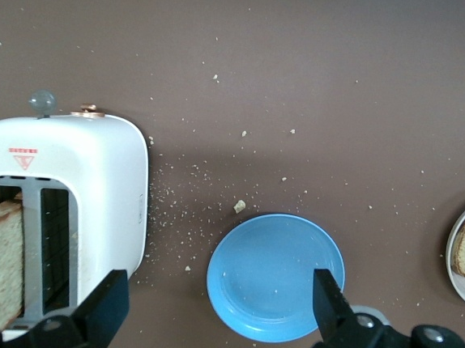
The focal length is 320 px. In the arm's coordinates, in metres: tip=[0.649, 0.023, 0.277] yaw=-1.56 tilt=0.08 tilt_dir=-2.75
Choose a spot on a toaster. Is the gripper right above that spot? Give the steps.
Toaster: at (78, 165)
Spot straight below the gripper: (228, 168)
Error right in the image ≈ -0.130 m
Error up in the image ≈ 0.038 m
Image right, in the arm's axes = (cos(yaw), sin(yaw)) = (cos(-1.56), sin(-1.56)) = (0.011, -1.000)
Image up, in the arm's axes = (-sin(yaw), cos(yaw)) = (1.000, 0.011)
Move = error right * image right + error up * image up = -0.130 * (0.011, -1.000) + 0.038 * (1.000, 0.011) = (0.037, 0.130) m
Target = tip + move = (0.649, 0.023) + (0.037, 0.130) = (0.686, 0.153) m
Length of the move = sqrt(0.037^2 + 0.130^2) = 0.135 m
Lined up (within 0.02 m)? 0.135 >= 0.02, so no
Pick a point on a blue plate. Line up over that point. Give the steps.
Blue plate: at (263, 263)
Spot straight below the gripper: (228, 168)
Error right in the image ≈ 0.048 m
Error up in the image ≈ -0.142 m
Image right, in the arm's axes = (cos(yaw), sin(yaw)) = (cos(-1.56), sin(-1.56)) = (0.011, -1.000)
Image up, in the arm's axes = (-sin(yaw), cos(yaw)) = (1.000, 0.011)
Move = error right * image right + error up * image up = 0.048 * (0.011, -1.000) + (-0.142) * (1.000, 0.011) = (-0.141, -0.050) m
Target = tip + move = (0.649, 0.023) + (-0.141, -0.050) = (0.508, -0.027) m
Length of the move = sqrt((-0.141)^2 + (-0.050)^2) = 0.150 m
Lined up before the move (within 0.02 m)? 0.150 >= 0.02, so no
